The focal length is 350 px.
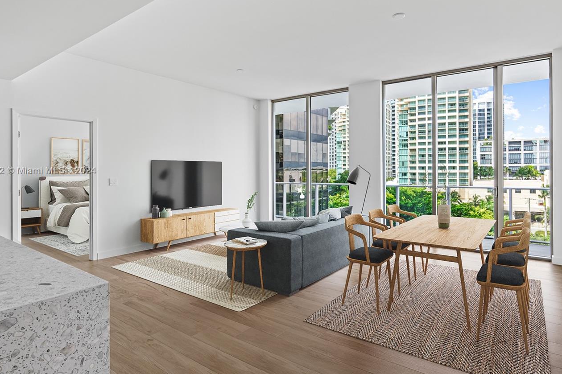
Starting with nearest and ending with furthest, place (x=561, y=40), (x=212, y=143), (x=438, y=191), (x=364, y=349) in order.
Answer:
1. (x=364, y=349)
2. (x=561, y=40)
3. (x=438, y=191)
4. (x=212, y=143)

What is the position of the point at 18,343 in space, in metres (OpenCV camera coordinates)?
(-0.43, 0.26, 0.63)

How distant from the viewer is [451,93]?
5214 mm

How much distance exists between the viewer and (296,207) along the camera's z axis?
7416 millimetres

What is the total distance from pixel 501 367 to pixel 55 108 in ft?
18.0

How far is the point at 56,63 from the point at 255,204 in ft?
14.3

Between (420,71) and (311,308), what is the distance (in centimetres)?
399

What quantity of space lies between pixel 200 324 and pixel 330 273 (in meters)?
1.74

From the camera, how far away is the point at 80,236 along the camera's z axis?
20.5 ft

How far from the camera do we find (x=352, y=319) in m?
2.95

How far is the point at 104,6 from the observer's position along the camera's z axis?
2.55m

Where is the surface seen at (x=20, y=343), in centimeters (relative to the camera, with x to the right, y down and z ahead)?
(-43, 26, 63)

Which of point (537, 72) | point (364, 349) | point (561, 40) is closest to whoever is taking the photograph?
point (364, 349)

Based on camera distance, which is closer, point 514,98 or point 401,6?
point 401,6

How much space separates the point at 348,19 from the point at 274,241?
7.89ft

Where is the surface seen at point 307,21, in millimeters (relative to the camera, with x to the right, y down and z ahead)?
(274, -1712, 3474)

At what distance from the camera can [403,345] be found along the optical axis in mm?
2504

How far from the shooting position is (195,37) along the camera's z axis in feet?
13.2

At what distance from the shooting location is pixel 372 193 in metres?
5.95

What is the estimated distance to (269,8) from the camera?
127 inches

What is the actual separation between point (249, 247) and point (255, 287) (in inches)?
25.0

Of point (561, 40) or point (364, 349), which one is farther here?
point (561, 40)

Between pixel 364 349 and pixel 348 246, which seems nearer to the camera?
pixel 364 349
